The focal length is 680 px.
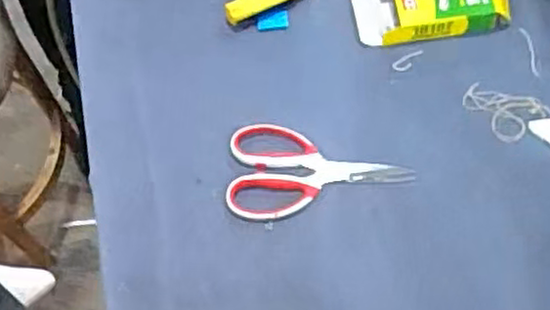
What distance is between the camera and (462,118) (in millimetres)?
730

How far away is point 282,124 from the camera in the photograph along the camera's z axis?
2.418 feet

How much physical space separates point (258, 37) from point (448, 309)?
37.4 cm

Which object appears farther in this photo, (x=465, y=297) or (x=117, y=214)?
(x=117, y=214)

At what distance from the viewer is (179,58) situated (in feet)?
2.725

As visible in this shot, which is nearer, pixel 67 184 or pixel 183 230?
pixel 183 230

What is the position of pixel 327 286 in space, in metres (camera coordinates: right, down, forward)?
(0.051, 0.127, 0.658)

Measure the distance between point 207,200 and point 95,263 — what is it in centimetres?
86.3

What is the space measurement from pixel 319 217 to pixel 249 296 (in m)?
0.108

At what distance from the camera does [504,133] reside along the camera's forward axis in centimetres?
71.9

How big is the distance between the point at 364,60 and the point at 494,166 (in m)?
0.190

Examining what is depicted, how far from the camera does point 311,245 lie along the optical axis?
2.230 ft

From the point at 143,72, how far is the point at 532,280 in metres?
0.504

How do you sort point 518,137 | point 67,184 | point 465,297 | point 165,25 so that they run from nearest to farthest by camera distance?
point 465,297 → point 518,137 → point 165,25 → point 67,184

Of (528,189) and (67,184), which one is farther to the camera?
(67,184)

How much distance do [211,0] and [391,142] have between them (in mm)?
294

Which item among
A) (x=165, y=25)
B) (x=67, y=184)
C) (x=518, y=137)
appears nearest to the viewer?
(x=518, y=137)

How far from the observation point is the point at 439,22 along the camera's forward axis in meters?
0.762

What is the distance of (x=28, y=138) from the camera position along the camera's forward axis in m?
1.675

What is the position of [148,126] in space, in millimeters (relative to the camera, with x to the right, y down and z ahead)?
(-144, -32, 794)

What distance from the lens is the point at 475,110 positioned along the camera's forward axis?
2.408 feet

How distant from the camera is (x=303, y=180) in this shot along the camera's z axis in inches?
27.81

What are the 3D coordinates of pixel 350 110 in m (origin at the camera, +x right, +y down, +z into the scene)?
(0.082, -0.048, 0.739)
